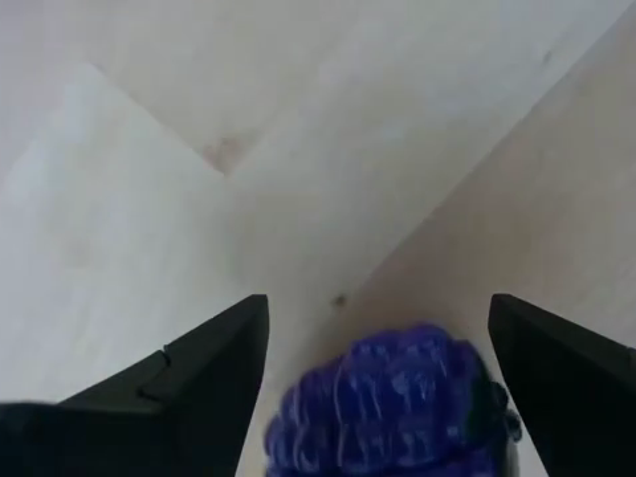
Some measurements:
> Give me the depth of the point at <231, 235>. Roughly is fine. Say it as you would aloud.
twelve centimetres
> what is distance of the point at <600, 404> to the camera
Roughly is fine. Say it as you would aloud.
six centimetres
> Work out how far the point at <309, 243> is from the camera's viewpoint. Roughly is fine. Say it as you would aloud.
twelve centimetres
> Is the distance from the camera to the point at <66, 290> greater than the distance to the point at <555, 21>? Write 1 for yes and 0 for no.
1
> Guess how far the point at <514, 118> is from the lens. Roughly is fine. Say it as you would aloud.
ten centimetres
